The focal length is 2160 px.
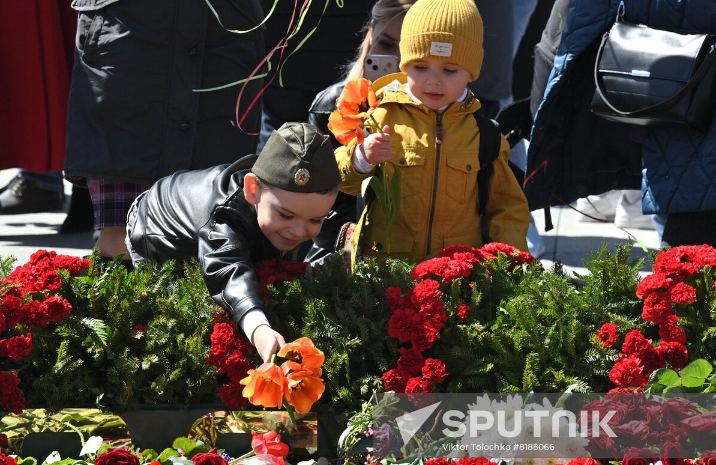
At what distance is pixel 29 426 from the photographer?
5277 mm

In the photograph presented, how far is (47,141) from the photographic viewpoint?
10992 mm

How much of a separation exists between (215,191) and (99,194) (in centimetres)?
169

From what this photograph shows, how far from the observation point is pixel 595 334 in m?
5.50

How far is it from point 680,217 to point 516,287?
1382 millimetres

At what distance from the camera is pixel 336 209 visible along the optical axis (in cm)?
753

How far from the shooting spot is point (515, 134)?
8.25 m

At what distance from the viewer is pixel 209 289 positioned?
5.69m

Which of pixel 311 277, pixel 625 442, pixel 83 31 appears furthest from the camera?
pixel 83 31

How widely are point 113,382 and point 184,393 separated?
0.20 metres

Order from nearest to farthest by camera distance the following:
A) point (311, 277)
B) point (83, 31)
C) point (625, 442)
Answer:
1. point (625, 442)
2. point (311, 277)
3. point (83, 31)

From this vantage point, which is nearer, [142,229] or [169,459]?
[169,459]

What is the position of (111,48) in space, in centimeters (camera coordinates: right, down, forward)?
(-87, -65, 762)

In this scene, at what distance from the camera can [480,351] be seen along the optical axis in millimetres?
5528

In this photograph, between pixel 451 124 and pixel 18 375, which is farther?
pixel 451 124

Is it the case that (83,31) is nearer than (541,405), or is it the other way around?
(541,405)

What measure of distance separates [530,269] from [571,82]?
1.56 meters

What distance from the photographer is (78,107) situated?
25.6 ft

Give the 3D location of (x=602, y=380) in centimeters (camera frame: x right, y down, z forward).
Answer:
(61, 37, 540)

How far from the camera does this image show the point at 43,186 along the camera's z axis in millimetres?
12910

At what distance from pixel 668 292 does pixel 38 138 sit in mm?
5981

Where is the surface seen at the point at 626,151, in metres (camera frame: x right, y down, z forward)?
(0.97, -0.29, 7.77)

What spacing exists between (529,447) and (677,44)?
2.10 m
